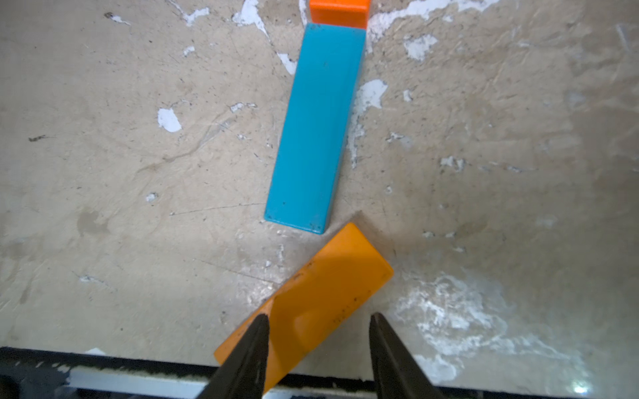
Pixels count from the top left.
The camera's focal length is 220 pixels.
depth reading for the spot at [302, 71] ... 105 mm.
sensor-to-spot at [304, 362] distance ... 113 mm.
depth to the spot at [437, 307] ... 106 mm.
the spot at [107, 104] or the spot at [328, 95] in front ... The spot at [328, 95].
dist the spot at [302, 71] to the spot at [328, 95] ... 17 mm.
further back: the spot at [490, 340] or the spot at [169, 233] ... The spot at [169, 233].
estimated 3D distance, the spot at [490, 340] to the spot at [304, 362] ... 88 mm.
